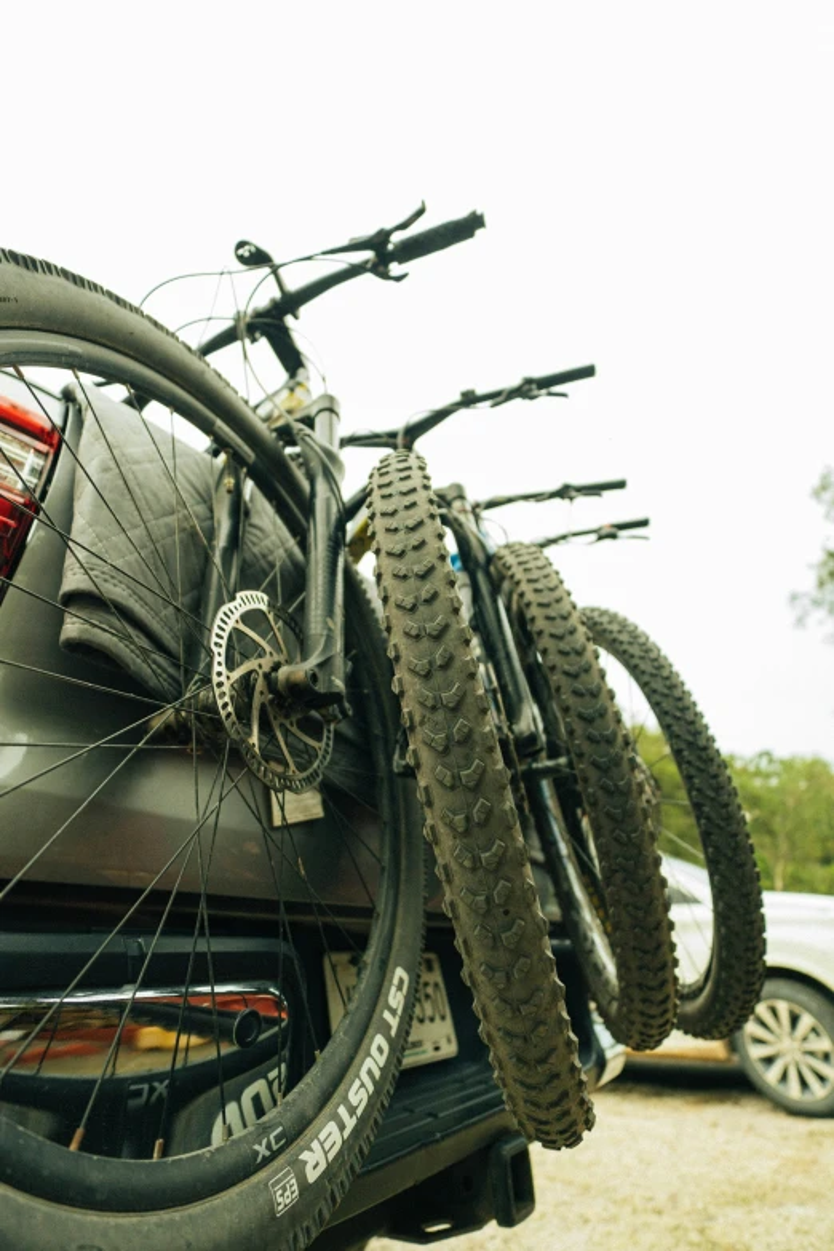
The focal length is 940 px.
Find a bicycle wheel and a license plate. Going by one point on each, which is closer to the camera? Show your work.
Bicycle wheel: at (470, 812), depth ~ 89.0 cm
License plate: at (425, 1012), depth ~ 118.1 cm
Comparison: 89.0 < 118.1
Closer to the camera: bicycle wheel
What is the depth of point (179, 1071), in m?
0.836
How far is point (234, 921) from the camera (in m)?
0.977
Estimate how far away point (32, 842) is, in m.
0.802
